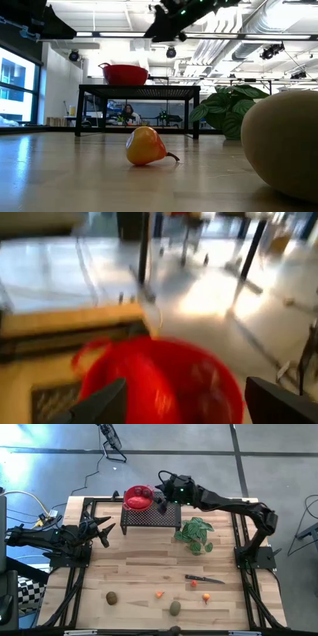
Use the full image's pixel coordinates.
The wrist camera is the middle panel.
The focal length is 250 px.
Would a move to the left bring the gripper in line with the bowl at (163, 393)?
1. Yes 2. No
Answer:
1
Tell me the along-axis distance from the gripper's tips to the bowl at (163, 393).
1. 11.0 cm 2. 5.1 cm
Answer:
1
